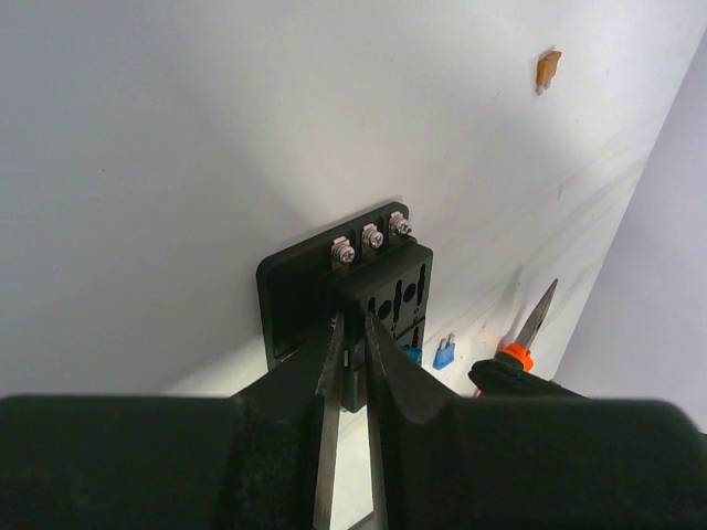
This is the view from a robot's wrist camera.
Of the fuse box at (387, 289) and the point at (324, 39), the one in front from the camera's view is the point at (324, 39).
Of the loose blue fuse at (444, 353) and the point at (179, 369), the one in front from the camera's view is the point at (179, 369).
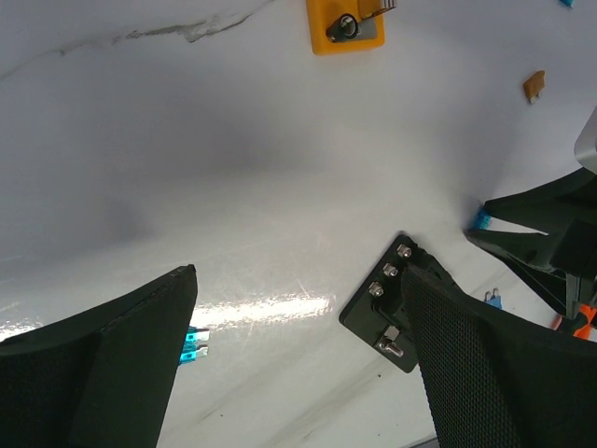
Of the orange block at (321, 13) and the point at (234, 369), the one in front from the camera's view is the orange block at (321, 13).
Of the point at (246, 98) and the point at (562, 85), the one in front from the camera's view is the point at (246, 98).
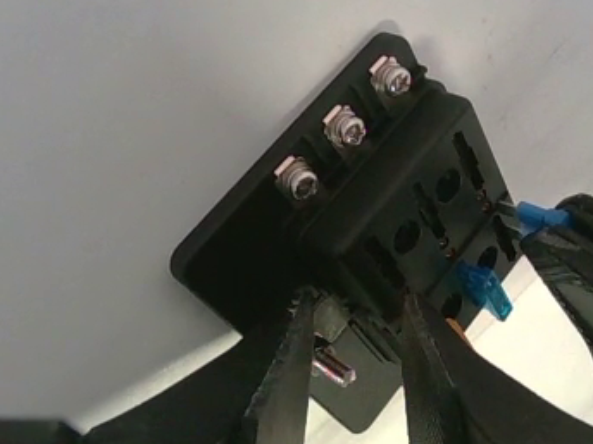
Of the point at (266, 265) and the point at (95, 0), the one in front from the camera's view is the point at (95, 0).
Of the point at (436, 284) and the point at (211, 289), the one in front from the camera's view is the point at (211, 289).
